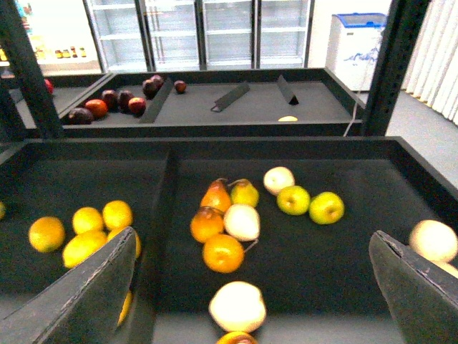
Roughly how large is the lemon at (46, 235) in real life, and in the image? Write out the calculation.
Physical size ≈ 7.9 cm
Endpoints: (46, 216), (46, 252)
Size in the image = 252 - 216 = 36 px
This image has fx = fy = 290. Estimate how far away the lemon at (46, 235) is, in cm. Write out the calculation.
Distance = focal length * physical size / size in the image = 290 * 7.9 / 36 = 63.6 cm
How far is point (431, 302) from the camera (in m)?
0.073
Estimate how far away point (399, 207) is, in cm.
71.8
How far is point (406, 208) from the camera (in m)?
0.712
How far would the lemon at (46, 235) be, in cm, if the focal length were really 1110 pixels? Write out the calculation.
Distance = focal length * physical size / size in the image = 1110 * 7.9 / 36 = 243.6 cm
